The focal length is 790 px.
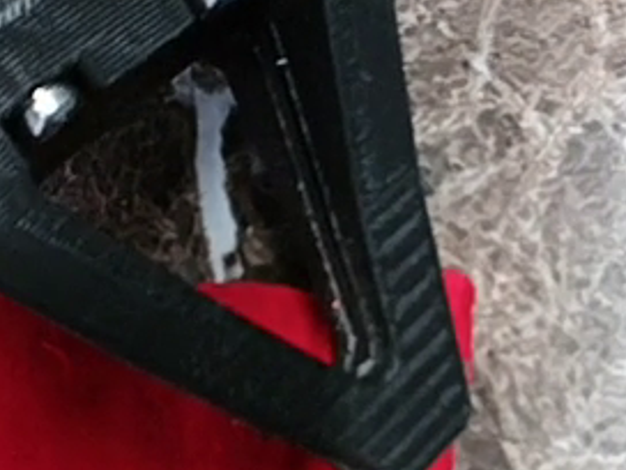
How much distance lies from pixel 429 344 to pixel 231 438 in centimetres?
3.6

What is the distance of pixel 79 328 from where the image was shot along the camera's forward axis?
7.4 cm

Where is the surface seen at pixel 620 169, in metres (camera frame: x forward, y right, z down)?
(0.120, 0.049, -0.011)

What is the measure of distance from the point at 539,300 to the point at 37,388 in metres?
0.080

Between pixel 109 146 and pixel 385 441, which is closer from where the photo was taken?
pixel 385 441

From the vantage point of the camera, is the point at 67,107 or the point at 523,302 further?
the point at 523,302

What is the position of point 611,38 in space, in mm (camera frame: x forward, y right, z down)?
(128, 51, -35)

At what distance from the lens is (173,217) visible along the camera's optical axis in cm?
13.3

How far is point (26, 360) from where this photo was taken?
122 millimetres

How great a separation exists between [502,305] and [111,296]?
0.064 metres

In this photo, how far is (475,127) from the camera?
127mm

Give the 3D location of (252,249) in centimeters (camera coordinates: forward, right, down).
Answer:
(12.8, -1.0, 0.2)

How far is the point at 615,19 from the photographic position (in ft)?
0.423

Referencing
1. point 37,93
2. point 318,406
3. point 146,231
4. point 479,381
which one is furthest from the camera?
point 146,231

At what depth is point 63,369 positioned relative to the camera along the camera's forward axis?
0.399ft

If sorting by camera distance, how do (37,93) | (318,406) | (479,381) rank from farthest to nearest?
1. (479,381)
2. (318,406)
3. (37,93)

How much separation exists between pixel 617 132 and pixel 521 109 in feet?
0.054

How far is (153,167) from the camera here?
0.452 feet

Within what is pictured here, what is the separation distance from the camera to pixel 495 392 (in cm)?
11.3

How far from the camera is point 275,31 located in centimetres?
9.3

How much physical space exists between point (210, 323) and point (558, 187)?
6.6cm

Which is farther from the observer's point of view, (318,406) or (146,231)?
(146,231)

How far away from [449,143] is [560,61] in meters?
0.025
